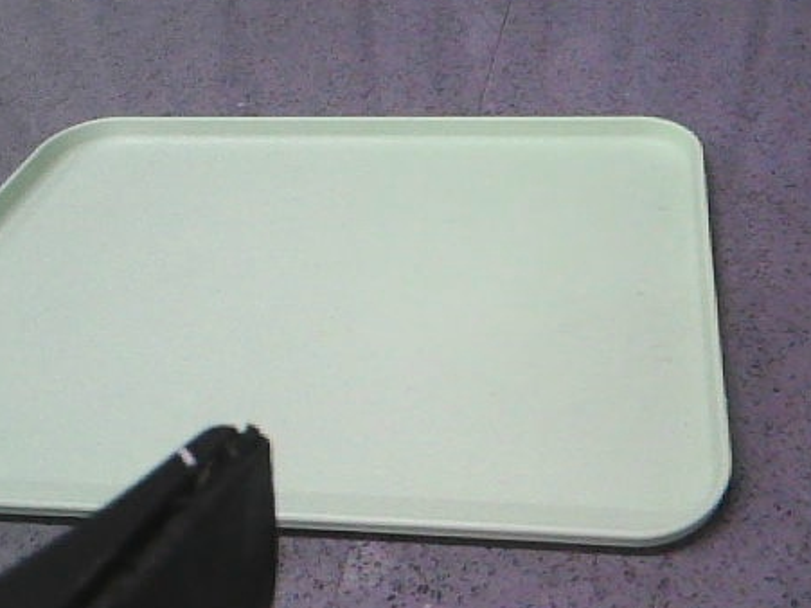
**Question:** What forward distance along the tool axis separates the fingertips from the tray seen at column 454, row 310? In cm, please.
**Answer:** About 26.1 cm

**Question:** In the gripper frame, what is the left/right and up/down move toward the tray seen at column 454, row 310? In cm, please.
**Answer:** Left by 3.6 cm / down by 9.7 cm

